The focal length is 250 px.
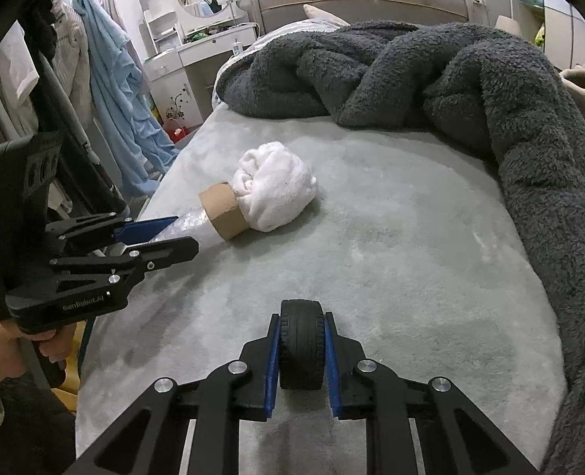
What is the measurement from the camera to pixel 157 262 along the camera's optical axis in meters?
0.14

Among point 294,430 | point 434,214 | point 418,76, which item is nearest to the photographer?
point 294,430

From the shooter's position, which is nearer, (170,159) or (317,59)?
(317,59)

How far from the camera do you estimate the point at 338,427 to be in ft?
0.30

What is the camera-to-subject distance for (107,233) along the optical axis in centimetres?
15.9

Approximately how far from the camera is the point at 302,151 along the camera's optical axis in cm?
26.4

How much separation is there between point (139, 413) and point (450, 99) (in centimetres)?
31.1

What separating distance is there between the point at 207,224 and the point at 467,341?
18.7 centimetres

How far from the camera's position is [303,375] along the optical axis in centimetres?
9.9

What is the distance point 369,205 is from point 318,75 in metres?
0.21

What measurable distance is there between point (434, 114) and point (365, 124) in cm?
9.1

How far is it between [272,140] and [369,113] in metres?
0.13

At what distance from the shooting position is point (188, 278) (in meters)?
0.17

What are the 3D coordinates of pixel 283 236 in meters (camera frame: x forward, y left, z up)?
(0.182, 0.007, 0.000)

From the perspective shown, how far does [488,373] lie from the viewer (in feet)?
0.29

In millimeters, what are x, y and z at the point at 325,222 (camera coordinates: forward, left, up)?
(184, -25, 11)

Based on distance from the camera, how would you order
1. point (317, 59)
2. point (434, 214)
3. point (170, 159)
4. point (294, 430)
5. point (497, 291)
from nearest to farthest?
point (294, 430), point (497, 291), point (434, 214), point (317, 59), point (170, 159)

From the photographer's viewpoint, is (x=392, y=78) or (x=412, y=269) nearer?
(x=412, y=269)

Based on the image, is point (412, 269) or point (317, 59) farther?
point (317, 59)

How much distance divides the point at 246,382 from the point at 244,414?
0.038 ft

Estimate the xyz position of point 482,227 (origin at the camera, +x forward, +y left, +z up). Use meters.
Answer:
(0.154, -0.150, 0.011)

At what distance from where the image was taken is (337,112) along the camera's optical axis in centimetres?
29.4

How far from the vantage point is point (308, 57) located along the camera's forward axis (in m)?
0.26
